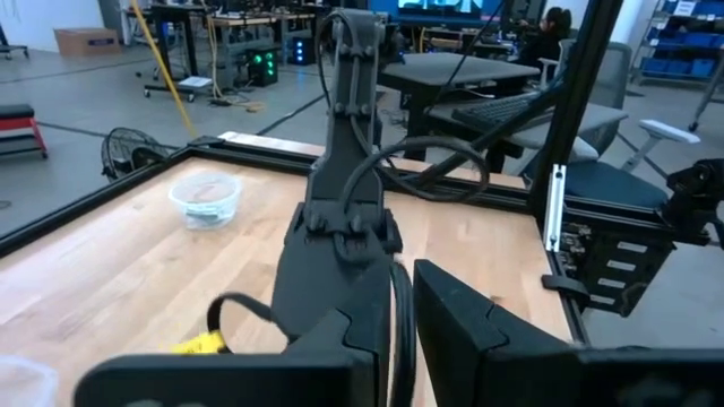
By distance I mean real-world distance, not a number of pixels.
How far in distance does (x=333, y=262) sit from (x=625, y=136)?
4.37 m

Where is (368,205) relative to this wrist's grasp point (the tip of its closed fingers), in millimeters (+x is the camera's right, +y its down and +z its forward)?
(-8, -21, 169)

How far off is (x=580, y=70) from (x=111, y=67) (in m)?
6.23

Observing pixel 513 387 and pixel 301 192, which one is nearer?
pixel 513 387

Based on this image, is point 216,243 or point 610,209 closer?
point 216,243

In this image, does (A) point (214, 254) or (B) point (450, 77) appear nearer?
(A) point (214, 254)

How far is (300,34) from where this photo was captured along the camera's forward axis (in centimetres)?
588.0

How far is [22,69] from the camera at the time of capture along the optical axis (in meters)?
4.64

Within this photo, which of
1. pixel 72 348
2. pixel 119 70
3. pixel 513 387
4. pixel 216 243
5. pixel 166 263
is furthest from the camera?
pixel 119 70

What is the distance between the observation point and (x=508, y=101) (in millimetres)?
1040

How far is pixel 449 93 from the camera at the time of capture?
105.7cm

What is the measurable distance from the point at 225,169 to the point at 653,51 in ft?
21.57

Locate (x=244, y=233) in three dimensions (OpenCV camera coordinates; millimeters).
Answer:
(-185, 40, 563)

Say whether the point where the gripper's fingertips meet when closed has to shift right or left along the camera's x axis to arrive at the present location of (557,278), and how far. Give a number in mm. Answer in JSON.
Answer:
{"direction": "right", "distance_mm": 257}

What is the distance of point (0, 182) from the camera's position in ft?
7.52

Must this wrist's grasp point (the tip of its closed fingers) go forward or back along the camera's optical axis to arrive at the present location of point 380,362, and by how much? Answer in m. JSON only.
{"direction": "back", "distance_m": 0.045}

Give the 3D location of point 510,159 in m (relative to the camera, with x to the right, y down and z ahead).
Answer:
(0.385, -0.126, 0.964)

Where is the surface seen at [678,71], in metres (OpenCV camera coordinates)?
(4.432, -1.923, 5.128)

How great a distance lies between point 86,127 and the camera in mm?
3191

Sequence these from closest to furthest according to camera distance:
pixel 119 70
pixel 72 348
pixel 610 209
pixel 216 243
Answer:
pixel 72 348 < pixel 216 243 < pixel 610 209 < pixel 119 70

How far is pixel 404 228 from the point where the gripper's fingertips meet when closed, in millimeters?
497

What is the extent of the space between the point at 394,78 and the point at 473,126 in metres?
0.31

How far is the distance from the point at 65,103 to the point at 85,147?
136.0 cm

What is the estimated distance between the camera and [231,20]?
13.792ft

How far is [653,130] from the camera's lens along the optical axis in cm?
169.0

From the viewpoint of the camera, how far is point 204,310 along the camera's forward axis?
1.388ft

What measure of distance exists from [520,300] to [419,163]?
0.43 meters
